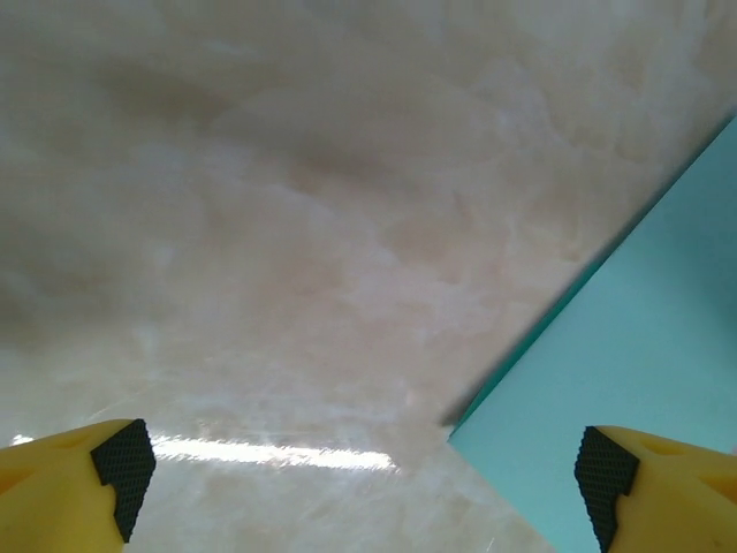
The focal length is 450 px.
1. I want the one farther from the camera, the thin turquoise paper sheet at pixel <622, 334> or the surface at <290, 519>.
The thin turquoise paper sheet at pixel <622, 334> is the farther one.
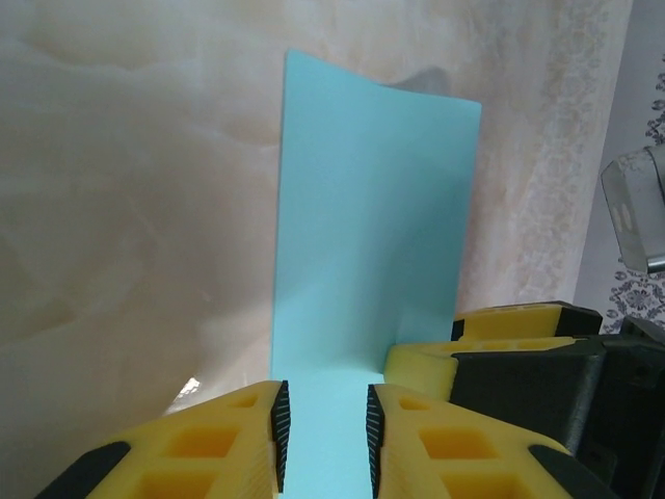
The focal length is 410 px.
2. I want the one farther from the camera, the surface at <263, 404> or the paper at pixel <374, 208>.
The paper at pixel <374, 208> is the farther one.
